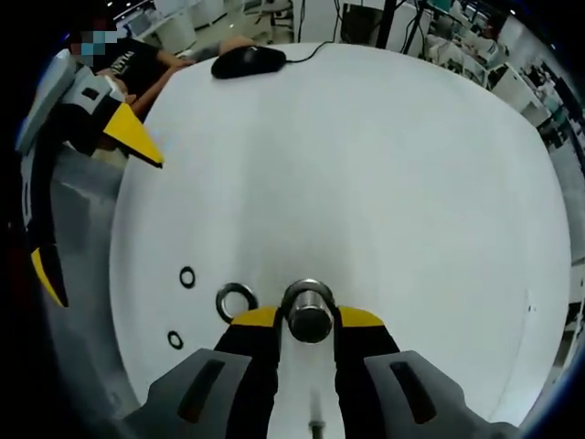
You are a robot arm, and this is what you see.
I'm trying to tell which is farther from the camera, the point at (x=307, y=219) or the point at (x=424, y=108).
1. the point at (x=307, y=219) 2. the point at (x=424, y=108)
2. the point at (x=424, y=108)
Let me know how far beyond the point at (x=428, y=204) the point at (x=260, y=92) sits along the viewing direction.
1. 1.6 in 2. 2.4 in
1. 1.6 in
Where along the depth axis is the point at (x=246, y=326), counting from the camera?
1. 3.0 in 2. 5.6 in
1. 3.0 in
Report the point-to-point distance between the point at (x=430, y=239) and the point at (x=246, y=326).
1. 6.2 in 2. 1.4 in 3. 13.0 in 4. 2.9 in
1. 6.2 in
Estimate, in the real 3D scene, the distance from the point at (x=428, y=204) to the point at (x=260, y=92).
1. 8.7 in 2. 14.0 in
1. 8.7 in
Find the depth of the point at (x=386, y=97).
1. 15.1 in 2. 31.1 in 3. 64.4 in 4. 7.3 in
4. 7.3 in
